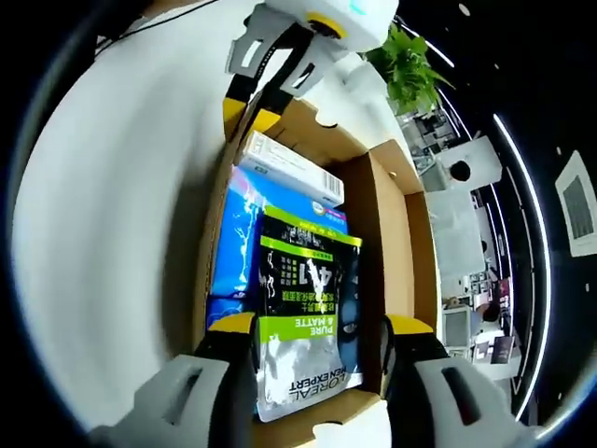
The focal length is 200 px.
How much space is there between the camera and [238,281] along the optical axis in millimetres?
120

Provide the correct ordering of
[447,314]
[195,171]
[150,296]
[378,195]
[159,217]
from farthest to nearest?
[447,314], [378,195], [195,171], [159,217], [150,296]

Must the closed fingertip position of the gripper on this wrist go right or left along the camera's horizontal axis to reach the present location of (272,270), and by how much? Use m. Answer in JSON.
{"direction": "left", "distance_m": 0.039}

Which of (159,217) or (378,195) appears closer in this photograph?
(159,217)

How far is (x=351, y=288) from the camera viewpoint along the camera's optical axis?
0.184 metres

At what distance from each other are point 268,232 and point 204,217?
0.079 metres

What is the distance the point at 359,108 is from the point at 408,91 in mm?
181

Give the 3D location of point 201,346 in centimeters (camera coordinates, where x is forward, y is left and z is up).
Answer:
(6.1, 4.6, -4.9)

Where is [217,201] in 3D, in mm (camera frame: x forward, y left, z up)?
(139, 73, 21)

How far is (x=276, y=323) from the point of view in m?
0.122

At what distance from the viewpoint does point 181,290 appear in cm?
13.6

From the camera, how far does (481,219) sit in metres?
3.601

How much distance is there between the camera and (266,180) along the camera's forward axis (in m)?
0.157

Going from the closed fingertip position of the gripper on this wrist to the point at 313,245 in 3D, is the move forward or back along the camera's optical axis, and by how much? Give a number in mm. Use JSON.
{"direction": "forward", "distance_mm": 37}

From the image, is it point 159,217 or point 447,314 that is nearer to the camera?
point 159,217

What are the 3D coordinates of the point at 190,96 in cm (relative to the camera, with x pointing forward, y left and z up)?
(17.5, 15.8, 17.0)

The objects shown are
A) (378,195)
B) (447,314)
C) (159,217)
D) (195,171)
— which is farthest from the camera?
(447,314)

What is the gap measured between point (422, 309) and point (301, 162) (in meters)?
0.290

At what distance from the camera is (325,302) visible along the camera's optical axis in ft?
0.510

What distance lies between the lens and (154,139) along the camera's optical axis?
0.139 meters

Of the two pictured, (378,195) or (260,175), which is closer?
(260,175)

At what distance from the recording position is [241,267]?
0.123 m

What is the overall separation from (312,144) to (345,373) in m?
0.253

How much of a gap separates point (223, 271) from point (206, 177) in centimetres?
11.4

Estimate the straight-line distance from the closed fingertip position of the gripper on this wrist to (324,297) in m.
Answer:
0.029

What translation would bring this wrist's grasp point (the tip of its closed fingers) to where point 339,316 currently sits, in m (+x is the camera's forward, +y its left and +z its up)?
(0.034, -0.012, -0.024)

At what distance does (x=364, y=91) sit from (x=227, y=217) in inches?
25.74
